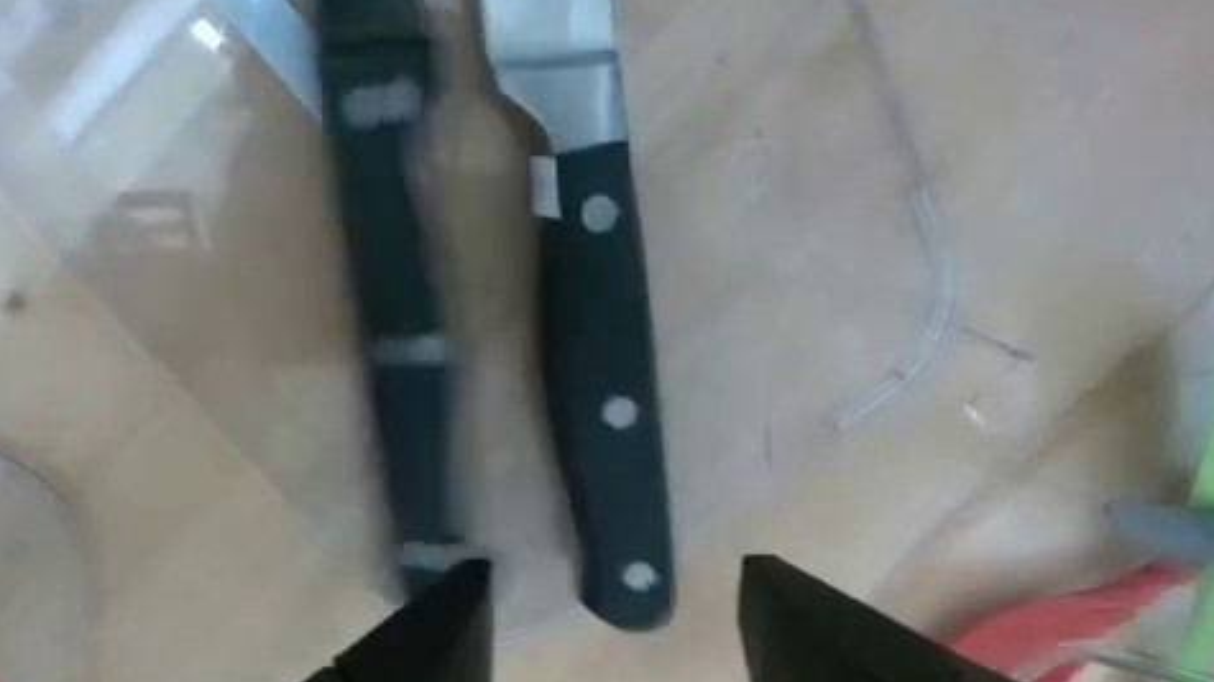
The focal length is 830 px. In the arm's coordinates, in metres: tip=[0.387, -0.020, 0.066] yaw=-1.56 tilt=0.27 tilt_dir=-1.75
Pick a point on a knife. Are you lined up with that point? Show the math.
Knife: at (609, 325)
Going straight down, the gripper lands at: (505, 422)
Offset right in the image ~ 0.015 m
Offset up in the image ~ 0.023 m
Image right, in the arm's axes = (cos(yaw), sin(yaw)) = (cos(-1.56), sin(-1.56)) = (0.011, -1.000)
Image up, in the arm's axes = (-sin(yaw), cos(yaw)) = (1.000, 0.011)
Move = offset right * image right + offset up * image up = 0.015 * (0.011, -1.000) + 0.023 * (1.000, 0.011) = (0.023, -0.015) m
Goal = tip + move = (0.387, -0.020) + (0.023, -0.015) = (0.410, -0.035) m
Distance to move = sqrt(0.023**2 + (-0.015)**2) = 0.027 m
Lined up (within 0.02 m)? 0.027 >= 0.02, so no
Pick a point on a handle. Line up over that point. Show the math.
Handle: at (591, 261)
Going straight down, the gripper lands at: (505, 422)
Offset right in the image ~ 0.012 m
Offset up in the image ~ 0.034 m
Image right, in the arm's axes = (cos(yaw), sin(yaw)) = (cos(-1.56), sin(-1.56)) = (0.011, -1.000)
Image up, in the arm's axes = (-sin(yaw), cos(yaw)) = (1.000, 0.011)
Move = offset right * image right + offset up * image up = 0.012 * (0.011, -1.000) + 0.034 * (1.000, 0.011) = (0.034, -0.012) m
Goal = tip + move = (0.387, -0.020) + (0.034, -0.012) = (0.421, -0.032) m
Distance to move = sqrt(0.034**2 + (-0.012)**2) = 0.036 m
Lined up already (within 0.02 m)? 0.036 >= 0.02, so no
